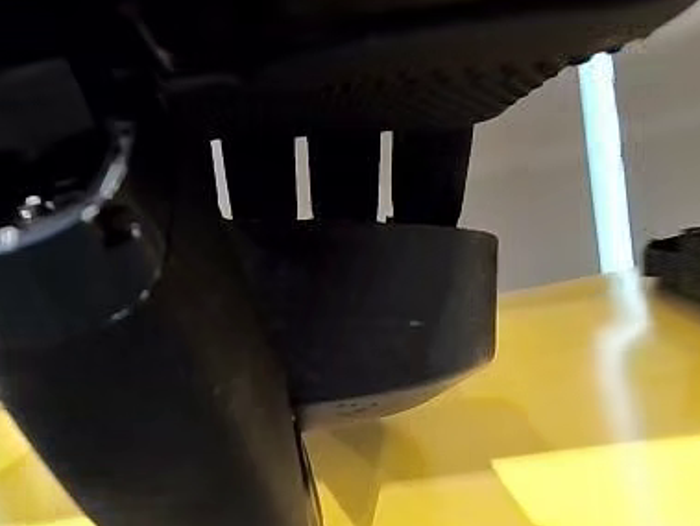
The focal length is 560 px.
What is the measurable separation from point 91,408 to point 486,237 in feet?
0.292

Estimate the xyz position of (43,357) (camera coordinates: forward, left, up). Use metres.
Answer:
(0.060, 0.035, -0.011)

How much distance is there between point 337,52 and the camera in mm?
72

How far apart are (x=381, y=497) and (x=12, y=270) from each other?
0.111m

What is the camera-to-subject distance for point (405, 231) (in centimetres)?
10.4

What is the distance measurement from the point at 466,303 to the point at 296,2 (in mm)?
70

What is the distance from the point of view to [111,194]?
2.37 inches

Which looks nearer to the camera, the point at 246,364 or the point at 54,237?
the point at 54,237

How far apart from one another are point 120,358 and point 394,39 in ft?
0.163

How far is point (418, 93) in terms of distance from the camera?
0.086 metres

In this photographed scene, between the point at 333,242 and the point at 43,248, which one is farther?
the point at 333,242

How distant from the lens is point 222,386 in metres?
0.072

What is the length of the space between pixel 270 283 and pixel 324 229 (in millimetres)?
13

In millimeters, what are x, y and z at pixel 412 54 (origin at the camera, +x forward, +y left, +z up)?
(73, -7, 25)

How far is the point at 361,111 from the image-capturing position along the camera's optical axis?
0.288 ft

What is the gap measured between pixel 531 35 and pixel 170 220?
0.046 meters

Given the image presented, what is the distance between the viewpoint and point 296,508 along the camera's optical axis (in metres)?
0.086

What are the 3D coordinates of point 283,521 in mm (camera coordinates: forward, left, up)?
(84, 11, -41)

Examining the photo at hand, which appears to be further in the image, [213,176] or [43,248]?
[213,176]

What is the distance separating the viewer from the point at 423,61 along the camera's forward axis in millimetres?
75

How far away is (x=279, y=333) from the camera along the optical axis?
92 mm
